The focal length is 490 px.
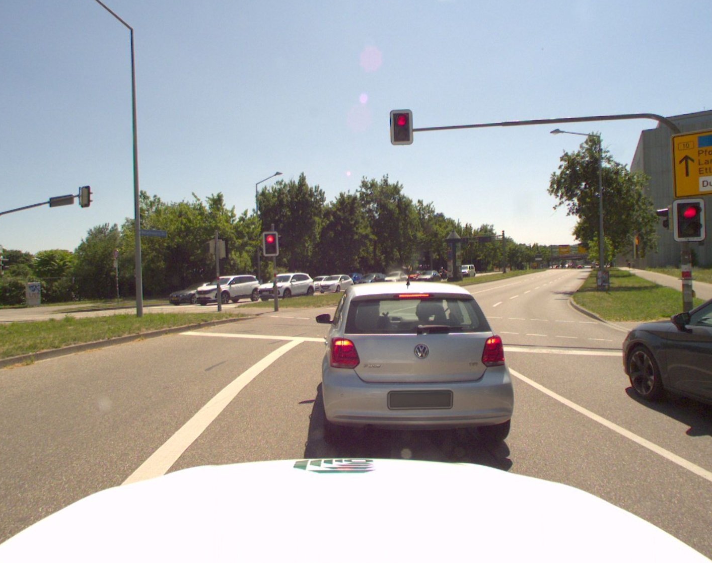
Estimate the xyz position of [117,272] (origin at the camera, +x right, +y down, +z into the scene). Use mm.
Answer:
(-18441, -730, 36189)

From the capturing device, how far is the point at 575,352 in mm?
9632

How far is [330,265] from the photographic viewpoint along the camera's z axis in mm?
62079

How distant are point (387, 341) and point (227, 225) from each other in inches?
1278

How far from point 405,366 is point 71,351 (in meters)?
8.39

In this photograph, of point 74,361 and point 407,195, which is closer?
point 74,361

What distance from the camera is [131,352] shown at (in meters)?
9.80

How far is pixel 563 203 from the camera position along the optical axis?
37261 mm

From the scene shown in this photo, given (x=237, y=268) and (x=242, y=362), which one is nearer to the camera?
(x=242, y=362)

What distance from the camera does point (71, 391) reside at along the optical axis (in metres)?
6.38

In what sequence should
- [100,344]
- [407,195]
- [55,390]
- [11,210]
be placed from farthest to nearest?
[407,195], [11,210], [100,344], [55,390]

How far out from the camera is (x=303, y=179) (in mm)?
45522

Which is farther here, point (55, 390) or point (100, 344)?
point (100, 344)

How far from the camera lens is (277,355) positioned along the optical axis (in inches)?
363

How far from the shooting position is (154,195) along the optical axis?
117 ft

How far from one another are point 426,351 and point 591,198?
33.7m

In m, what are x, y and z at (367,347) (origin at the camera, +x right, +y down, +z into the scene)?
(0.07, 0.54, 4.13)

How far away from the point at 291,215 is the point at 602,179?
24949 millimetres

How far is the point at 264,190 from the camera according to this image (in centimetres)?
4391

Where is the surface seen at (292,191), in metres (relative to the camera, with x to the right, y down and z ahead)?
(-6.08, -8.13, 44.27)

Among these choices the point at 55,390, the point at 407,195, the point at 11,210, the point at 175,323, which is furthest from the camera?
the point at 407,195

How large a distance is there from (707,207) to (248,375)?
9486 centimetres

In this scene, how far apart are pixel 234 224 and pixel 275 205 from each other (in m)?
7.98
